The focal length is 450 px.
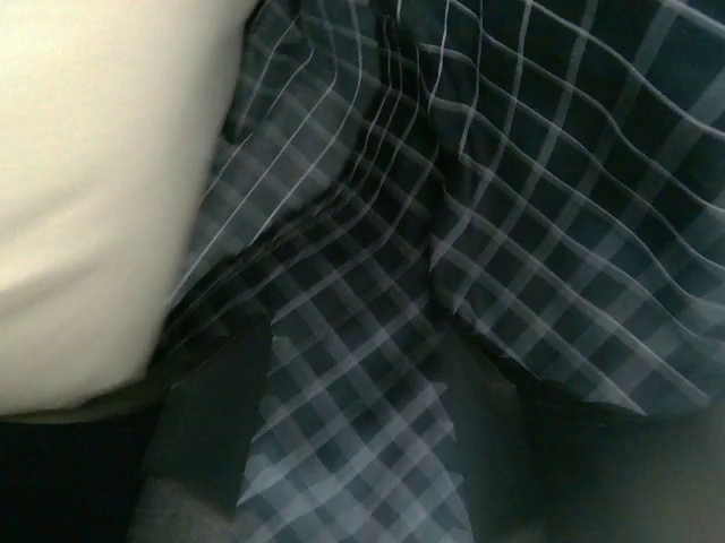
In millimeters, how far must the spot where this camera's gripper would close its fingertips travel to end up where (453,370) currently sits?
36

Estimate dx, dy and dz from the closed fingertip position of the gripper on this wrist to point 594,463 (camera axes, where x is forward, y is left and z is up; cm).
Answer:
(-10.0, -3.1, -0.3)

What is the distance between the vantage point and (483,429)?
9.8 cm

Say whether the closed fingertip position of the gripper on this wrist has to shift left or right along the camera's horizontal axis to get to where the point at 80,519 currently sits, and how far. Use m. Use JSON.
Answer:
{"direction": "left", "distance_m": 0.034}

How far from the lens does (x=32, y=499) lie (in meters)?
0.052

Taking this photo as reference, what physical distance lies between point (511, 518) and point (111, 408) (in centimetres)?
7.1

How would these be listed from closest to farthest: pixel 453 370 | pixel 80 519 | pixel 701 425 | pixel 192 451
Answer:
pixel 701 425 < pixel 80 519 < pixel 192 451 < pixel 453 370

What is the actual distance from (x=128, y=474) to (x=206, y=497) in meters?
0.035

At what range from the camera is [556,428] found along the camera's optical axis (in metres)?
0.061

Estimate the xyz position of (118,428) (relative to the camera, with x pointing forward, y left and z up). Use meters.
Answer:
(0.062, 0.036, -0.023)

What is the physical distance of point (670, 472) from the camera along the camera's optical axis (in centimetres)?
4.2

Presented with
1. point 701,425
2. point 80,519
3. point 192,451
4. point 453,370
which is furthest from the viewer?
point 453,370

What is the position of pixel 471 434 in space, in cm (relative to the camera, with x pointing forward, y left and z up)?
(11.0, -2.5, -4.1)

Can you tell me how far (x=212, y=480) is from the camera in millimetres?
98

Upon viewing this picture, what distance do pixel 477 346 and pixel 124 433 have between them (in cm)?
7.9

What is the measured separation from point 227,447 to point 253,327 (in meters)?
0.035

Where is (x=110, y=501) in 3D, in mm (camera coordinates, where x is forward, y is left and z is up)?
(63, 37, -33)

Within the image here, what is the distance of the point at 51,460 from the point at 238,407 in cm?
6.7

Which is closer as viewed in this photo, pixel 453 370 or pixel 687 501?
pixel 687 501

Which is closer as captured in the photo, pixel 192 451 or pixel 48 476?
pixel 48 476

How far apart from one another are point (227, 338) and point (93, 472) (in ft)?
0.200

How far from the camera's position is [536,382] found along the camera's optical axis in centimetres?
8.9

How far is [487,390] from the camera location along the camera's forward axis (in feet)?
0.308

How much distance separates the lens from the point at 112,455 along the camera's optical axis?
0.200 feet

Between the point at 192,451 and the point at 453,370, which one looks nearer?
the point at 192,451

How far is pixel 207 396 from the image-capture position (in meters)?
0.095
